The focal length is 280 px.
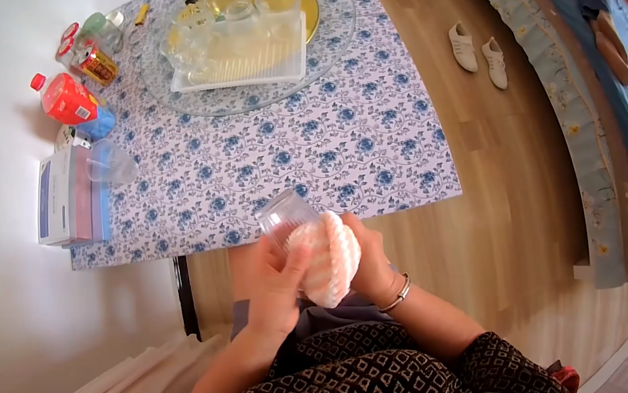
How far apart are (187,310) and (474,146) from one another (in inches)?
52.92

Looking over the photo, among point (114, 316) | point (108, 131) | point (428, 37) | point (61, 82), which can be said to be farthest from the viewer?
point (428, 37)

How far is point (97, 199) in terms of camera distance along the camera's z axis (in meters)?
0.443

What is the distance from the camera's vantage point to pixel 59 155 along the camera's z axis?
15.19 inches

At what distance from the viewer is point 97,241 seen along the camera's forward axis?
0.445 metres

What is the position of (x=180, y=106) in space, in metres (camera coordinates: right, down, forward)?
(-0.254, -0.175, 0.477)

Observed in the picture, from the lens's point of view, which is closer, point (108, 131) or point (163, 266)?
point (108, 131)

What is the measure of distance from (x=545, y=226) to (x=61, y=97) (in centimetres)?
172.9

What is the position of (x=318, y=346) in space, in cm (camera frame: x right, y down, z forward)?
(1.1, 21.1, 35.7)

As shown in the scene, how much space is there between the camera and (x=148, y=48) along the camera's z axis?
0.513 metres

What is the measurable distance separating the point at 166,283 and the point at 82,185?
0.553m

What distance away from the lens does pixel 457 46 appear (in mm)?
1124

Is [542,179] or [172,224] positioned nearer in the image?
[172,224]

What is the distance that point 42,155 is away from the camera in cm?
42.5

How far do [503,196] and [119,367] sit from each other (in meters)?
1.378

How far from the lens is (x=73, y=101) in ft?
1.140

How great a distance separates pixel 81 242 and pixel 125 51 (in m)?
0.486

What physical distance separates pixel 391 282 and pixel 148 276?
0.779 metres

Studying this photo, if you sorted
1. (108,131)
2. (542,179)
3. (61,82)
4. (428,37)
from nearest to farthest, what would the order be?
(61,82) → (108,131) → (542,179) → (428,37)

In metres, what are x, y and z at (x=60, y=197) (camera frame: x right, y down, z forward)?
(-0.477, 0.002, 0.370)

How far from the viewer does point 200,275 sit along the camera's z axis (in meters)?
0.973

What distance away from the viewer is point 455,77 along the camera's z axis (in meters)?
1.160
